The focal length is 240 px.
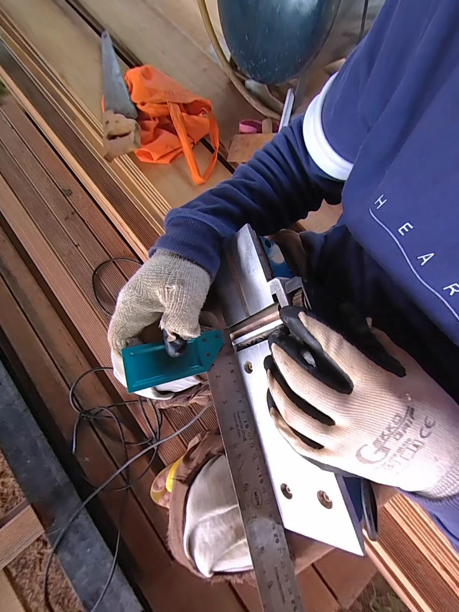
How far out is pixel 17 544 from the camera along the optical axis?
514 mm

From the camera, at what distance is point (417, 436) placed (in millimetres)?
146

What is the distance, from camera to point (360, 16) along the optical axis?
1.850ft

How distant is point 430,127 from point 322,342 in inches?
6.21

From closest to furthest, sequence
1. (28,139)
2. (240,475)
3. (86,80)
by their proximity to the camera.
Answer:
(240,475) < (86,80) < (28,139)

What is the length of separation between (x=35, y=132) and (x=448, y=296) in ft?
5.15

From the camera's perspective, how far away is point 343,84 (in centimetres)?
21.4

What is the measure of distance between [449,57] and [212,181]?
1.725 ft

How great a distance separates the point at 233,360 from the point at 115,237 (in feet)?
2.65

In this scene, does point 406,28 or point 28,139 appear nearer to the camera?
point 406,28

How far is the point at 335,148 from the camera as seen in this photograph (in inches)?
9.70

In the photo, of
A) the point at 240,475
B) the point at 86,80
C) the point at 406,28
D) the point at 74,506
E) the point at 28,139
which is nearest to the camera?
the point at 406,28

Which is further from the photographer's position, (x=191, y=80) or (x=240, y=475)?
(x=191, y=80)

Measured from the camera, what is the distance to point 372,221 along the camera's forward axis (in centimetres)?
20.8

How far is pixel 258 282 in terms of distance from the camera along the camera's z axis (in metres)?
0.23

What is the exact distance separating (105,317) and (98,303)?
0.197 feet

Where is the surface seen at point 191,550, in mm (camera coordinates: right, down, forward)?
(-37, 240, 234)

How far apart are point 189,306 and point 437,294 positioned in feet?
0.64

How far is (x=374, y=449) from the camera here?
0.15 m

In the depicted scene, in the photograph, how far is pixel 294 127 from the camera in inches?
11.52

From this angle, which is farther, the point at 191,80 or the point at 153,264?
the point at 191,80

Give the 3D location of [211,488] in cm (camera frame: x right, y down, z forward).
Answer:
(-1.9, 18.8, 24.6)

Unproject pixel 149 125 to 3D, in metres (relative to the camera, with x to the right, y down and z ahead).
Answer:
(-0.199, -0.450, 0.596)
